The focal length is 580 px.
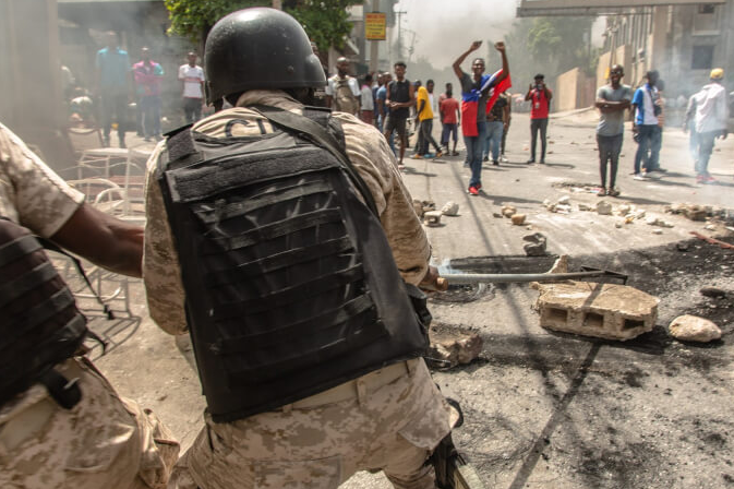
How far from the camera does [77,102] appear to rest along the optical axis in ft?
40.1

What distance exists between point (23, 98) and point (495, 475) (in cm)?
744

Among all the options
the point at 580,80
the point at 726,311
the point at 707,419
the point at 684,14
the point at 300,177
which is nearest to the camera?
the point at 300,177

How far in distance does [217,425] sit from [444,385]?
6.42 feet

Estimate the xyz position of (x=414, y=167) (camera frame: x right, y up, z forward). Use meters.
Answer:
(0.92, 1.46, 11.05)

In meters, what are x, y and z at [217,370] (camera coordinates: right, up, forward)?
(-0.32, -0.27, 1.24)

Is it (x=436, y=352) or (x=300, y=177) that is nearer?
(x=300, y=177)

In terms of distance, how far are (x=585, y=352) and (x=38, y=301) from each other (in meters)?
3.00

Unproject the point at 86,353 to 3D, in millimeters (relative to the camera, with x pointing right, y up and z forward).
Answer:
(-709, -274, 1492)

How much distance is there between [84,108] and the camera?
12.3 meters

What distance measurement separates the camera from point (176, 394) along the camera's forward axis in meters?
3.13

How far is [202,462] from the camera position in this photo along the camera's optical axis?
139cm

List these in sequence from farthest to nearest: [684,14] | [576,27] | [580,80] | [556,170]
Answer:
[576,27]
[580,80]
[684,14]
[556,170]

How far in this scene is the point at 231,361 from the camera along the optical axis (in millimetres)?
1216

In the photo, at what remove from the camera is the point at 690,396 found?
2914 mm

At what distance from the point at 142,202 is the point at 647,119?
24.9ft

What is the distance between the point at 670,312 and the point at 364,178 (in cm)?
340

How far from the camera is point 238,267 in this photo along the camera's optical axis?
3.92 feet

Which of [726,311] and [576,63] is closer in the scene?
[726,311]

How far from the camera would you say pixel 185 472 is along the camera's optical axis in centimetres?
146

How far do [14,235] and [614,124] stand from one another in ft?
25.5

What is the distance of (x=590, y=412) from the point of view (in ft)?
9.21

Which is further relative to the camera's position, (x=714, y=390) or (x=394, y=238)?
(x=714, y=390)
